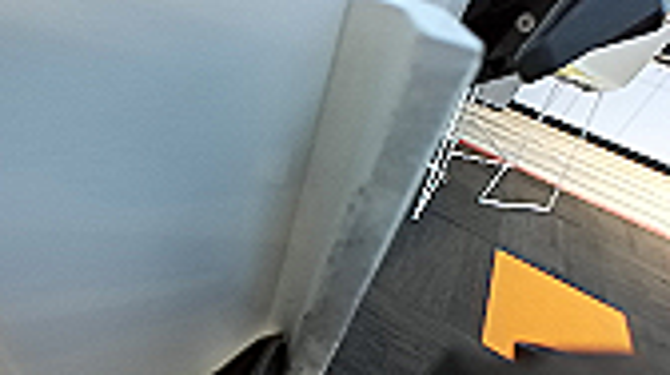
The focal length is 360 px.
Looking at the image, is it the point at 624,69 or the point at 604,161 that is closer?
the point at 624,69

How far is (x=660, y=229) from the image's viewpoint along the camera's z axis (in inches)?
93.04

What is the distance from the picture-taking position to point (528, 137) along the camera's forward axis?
3.015 m

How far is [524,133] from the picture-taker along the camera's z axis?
305.7 cm

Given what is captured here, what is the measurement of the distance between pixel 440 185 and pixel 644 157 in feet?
7.438

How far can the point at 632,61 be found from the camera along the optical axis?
1.622m

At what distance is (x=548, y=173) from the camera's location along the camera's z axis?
8.490ft

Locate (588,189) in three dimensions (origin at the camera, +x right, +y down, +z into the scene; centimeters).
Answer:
(185.0, -5.5, 255.1)

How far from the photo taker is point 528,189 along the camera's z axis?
236.7 cm

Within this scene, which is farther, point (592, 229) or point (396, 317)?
point (592, 229)

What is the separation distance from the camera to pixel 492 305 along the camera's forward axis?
4.982 feet

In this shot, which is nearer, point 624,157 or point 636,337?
point 636,337

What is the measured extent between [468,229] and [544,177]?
3.506ft

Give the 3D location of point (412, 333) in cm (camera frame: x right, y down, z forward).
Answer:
(30.6, 50.4, 132.3)

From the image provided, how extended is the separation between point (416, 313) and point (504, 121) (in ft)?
7.897

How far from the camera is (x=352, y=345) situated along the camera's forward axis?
1.228 meters

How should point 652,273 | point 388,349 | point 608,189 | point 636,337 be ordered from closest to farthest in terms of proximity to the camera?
point 388,349
point 636,337
point 652,273
point 608,189

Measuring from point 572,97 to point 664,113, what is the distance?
65.9 cm

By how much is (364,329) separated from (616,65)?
1.655 meters

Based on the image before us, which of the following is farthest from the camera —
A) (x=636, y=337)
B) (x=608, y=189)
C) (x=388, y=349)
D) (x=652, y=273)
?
(x=608, y=189)

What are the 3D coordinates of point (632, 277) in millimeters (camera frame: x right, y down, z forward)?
(1625, 432, 1911)

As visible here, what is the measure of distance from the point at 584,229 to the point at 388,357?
1.674 metres

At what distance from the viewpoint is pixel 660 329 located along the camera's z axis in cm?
165.3
